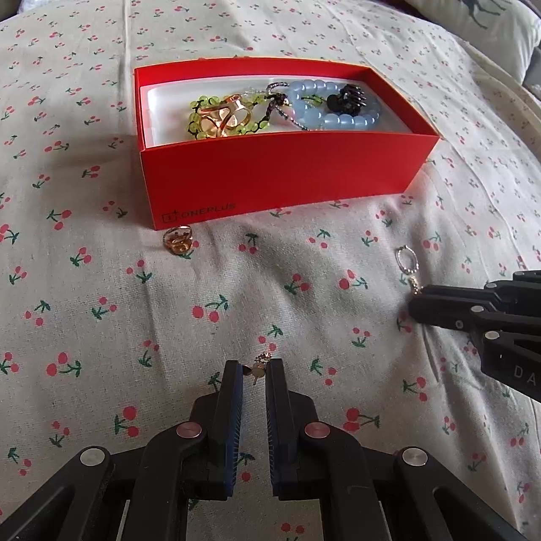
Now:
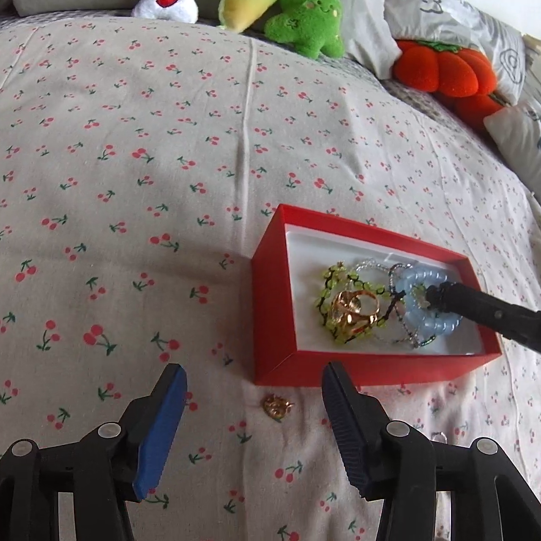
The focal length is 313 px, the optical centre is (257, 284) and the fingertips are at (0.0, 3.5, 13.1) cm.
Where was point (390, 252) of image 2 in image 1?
[271, 78]
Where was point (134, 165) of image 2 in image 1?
[30, 110]
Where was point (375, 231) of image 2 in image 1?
[245, 62]
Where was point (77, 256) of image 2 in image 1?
out of view
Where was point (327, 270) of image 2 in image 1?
[195, 102]
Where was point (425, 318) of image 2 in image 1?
[322, 115]
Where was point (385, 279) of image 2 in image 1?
[263, 94]
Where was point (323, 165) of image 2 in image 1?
[205, 49]
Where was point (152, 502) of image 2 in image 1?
[66, 372]
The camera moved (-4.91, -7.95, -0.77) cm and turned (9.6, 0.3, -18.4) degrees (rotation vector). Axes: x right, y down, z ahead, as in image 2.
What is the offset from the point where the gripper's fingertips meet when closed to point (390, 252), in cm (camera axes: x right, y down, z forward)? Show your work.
In image 1: (271, 78)
Lens distortion: too large to triangulate
Depth ≈ 21.5 cm
Right of the camera ≈ 9.8 cm
Down from the camera ≈ -2.4 cm
From the fingertips = (right, down, depth) − fingertips = (9.8, -2.4, 21.5) − (0.0, 3.5, 13.1) = (9.8, -5.9, 8.4) cm
Between the fingers? no
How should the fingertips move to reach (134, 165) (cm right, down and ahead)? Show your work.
In image 1: (30, 110)
Lens distortion: too large to triangulate
Depth ≈ 21.9 cm
Right of the camera ≈ -9.6 cm
Down from the camera ≈ -9.3 cm
From the fingertips = (right, down, depth) − fingertips = (-9.6, -9.3, 21.9) − (0.0, 3.5, 13.1) = (-9.6, -12.8, 8.8) cm
Between the fingers? no
